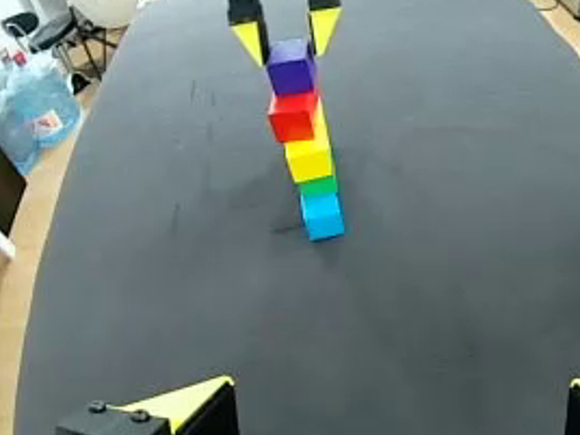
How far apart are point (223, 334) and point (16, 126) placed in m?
2.121

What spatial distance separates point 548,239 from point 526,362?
0.114 metres

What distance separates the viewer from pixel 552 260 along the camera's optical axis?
32.6 centimetres

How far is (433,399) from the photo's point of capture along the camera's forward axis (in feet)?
0.956

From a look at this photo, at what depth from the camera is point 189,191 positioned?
18.87 inches

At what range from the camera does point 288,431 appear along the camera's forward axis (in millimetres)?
305

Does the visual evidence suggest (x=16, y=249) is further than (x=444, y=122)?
Yes

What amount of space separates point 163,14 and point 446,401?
2.711ft

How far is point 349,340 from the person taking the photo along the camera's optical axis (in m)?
0.337

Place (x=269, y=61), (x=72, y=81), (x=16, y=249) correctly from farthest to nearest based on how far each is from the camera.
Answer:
(x=72, y=81) > (x=16, y=249) > (x=269, y=61)

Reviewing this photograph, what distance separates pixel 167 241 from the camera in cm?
44.5

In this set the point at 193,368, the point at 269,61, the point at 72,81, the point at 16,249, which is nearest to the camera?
the point at 269,61

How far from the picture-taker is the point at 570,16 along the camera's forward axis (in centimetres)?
176.5

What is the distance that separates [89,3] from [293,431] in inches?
87.07

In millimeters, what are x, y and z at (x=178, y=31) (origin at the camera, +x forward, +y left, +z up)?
(734, 207, 316)

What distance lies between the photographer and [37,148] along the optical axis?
6.801ft

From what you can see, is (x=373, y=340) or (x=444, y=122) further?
(x=444, y=122)

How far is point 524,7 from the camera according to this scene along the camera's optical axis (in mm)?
561

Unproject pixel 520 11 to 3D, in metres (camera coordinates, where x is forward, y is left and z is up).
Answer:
(0.553, -0.320, 0.306)

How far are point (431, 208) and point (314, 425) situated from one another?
210mm

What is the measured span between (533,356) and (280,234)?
0.239 metres

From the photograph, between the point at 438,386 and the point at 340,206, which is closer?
the point at 438,386

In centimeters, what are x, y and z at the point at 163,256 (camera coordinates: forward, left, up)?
(43.4, 12.5, -3.7)
